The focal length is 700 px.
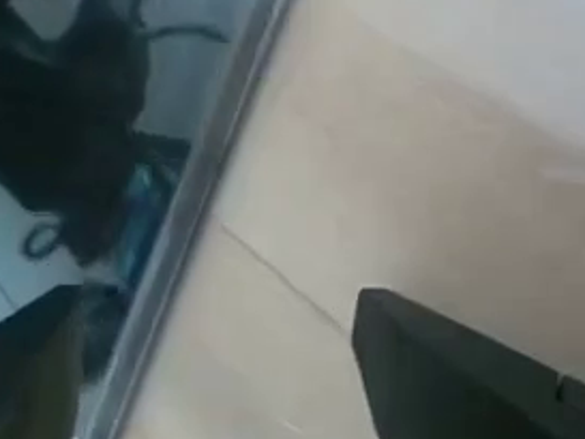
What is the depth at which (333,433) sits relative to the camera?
119mm

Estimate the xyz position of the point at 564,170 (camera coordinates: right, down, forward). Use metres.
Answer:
(0.036, -0.007, 0.103)

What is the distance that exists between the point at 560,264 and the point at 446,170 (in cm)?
2.0

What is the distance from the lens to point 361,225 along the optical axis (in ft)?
0.384

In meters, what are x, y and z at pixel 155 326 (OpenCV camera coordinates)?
(-0.027, 0.021, 0.135)

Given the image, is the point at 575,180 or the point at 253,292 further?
the point at 253,292

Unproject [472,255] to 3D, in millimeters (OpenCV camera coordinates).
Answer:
(25, 5, 109)

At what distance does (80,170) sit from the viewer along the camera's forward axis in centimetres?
14.3

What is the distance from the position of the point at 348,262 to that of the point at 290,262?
0.42 inches

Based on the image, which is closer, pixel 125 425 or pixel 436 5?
pixel 436 5

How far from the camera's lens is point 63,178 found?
0.146m

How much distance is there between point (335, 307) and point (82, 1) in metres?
0.084

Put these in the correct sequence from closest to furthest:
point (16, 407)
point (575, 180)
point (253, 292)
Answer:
point (16, 407), point (575, 180), point (253, 292)

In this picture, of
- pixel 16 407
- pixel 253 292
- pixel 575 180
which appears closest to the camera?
pixel 16 407

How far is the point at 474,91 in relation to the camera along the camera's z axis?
0.109m

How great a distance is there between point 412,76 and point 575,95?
0.023 m

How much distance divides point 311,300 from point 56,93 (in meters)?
0.073

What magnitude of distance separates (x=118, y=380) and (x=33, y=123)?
6.1cm

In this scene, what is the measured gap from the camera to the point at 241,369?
0.417 feet

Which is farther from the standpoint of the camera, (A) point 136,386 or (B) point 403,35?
(A) point 136,386

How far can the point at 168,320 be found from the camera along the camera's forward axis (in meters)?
0.134

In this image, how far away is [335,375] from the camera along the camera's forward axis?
0.119 m

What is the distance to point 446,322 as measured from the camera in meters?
0.097
